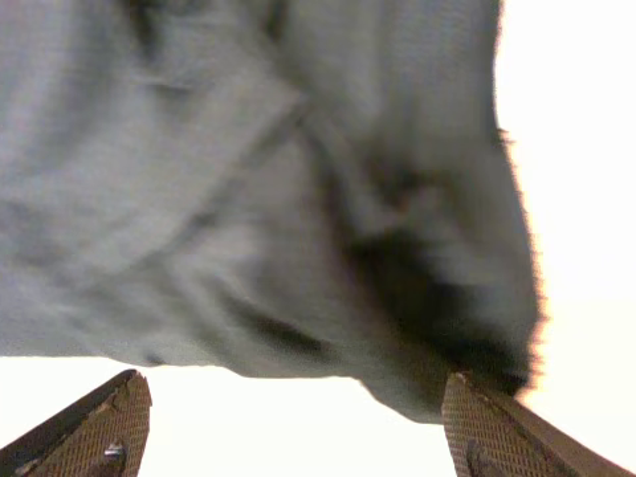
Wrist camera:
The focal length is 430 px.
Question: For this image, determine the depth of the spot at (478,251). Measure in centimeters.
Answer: Around 17.2 cm.

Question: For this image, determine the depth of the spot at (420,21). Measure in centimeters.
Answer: Around 15.7 cm.

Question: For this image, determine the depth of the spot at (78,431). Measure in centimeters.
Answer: Around 6.4 cm.

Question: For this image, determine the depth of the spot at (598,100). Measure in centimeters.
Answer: Around 15.4 cm.

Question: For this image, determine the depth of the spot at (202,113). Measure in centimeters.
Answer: Around 17.9 cm.

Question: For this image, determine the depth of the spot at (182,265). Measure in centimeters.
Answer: Around 19.4 cm.

